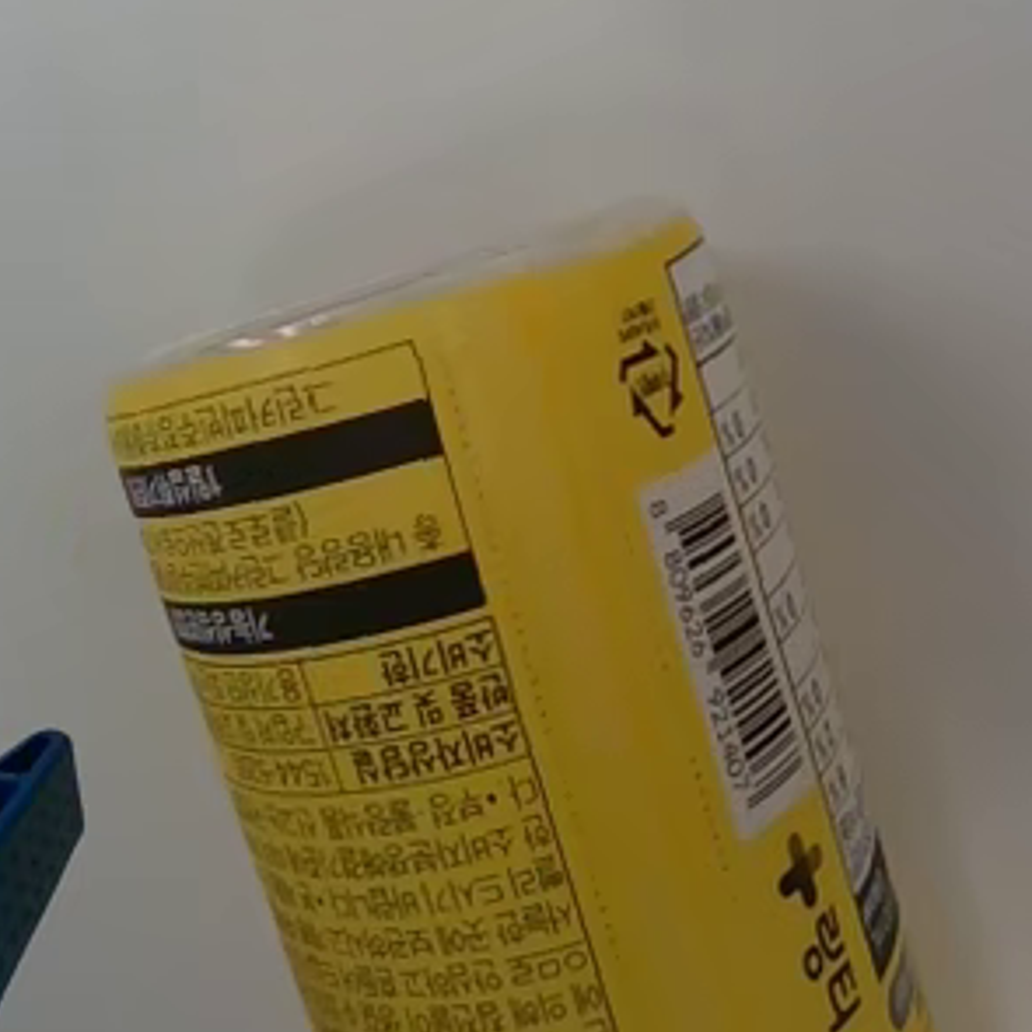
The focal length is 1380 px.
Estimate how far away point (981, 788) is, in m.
0.177
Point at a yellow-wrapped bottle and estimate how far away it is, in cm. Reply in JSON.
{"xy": [592, 883], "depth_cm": 11.7}
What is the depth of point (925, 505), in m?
0.173
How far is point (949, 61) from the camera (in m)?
0.165
